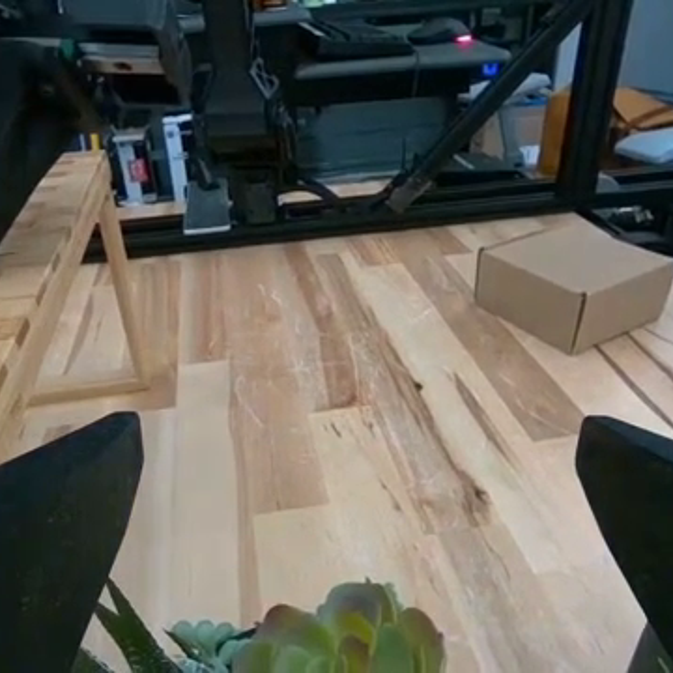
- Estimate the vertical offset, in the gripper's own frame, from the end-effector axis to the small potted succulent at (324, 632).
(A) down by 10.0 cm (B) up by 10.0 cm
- A
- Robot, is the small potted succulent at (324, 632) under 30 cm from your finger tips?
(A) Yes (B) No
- A
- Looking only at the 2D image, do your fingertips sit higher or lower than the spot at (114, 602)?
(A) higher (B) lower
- A
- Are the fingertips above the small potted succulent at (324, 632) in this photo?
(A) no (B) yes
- B
